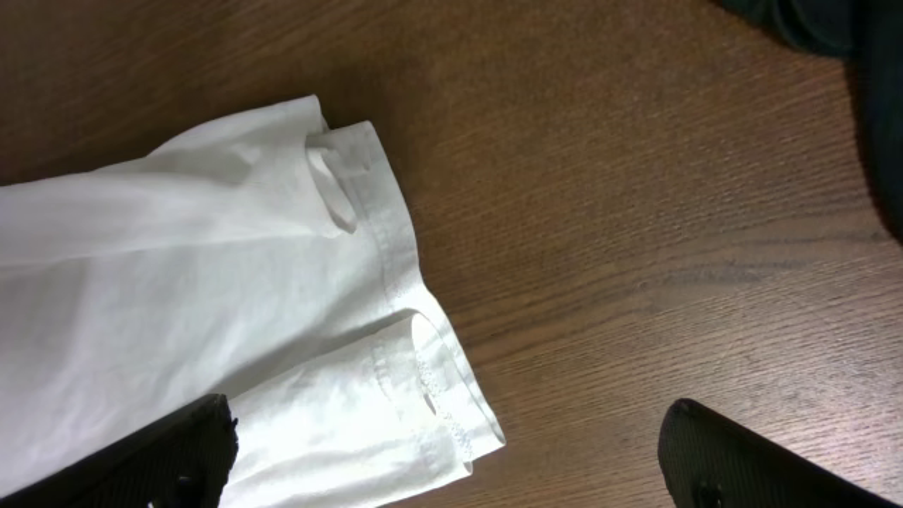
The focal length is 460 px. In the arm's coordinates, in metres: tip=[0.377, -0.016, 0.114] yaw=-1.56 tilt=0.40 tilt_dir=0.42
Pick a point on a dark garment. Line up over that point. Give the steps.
Dark garment: at (841, 28)
Where the gripper would land: (491, 310)
Offset right in the picture ≈ 0.136 m
Offset up in the picture ≈ 0.118 m
Picture right, in the arm's axes = (cos(yaw), sin(yaw)) = (cos(-1.56), sin(-1.56)) = (0.011, -1.000)
Picture up, in the arm's axes = (-sin(yaw), cos(yaw)) = (1.000, 0.011)
Move = offset right * picture right + offset up * picture up = 0.136 * (0.011, -1.000) + 0.118 * (1.000, 0.011) = (0.119, -0.135) m
New position = tip + move = (0.377, -0.016) + (0.119, -0.135) = (0.496, -0.151) m
Length of the move = sqrt(0.119^2 + (-0.135)^2) = 0.180 m
Lined up before the move (within 0.02 m)? 0.180 >= 0.02, so no
